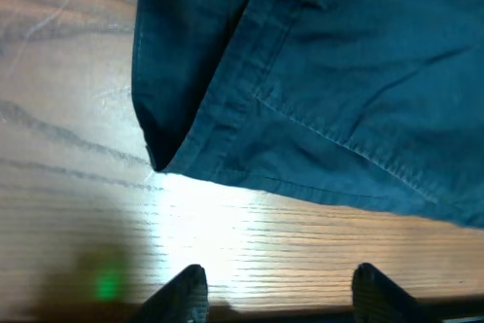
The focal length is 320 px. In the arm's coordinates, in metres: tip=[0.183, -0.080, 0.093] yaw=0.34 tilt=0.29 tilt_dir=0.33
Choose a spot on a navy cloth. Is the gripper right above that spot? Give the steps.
Navy cloth: at (393, 102)
Where the gripper would land: (233, 160)
Offset right in the picture ≈ 0.098 m
Offset up in the picture ≈ 0.025 m
Picture right, in the arm's axes = (cos(yaw), sin(yaw)) = (cos(0.34), sin(0.34)) = (0.943, 0.333)
Picture up, in the arm's axes = (-sin(yaw), cos(yaw)) = (-0.333, 0.943)
Move = offset right * picture right + offset up * picture up = 0.098 * (0.943, 0.333) + 0.025 * (-0.333, 0.943) = (0.084, 0.056) m
Target = tip + move = (0.183, -0.080) + (0.084, 0.056) = (0.267, -0.024) m
Length of the move = sqrt(0.084^2 + 0.056^2) = 0.101 m
Lined up (within 0.02 m)? 0.101 >= 0.02, so no
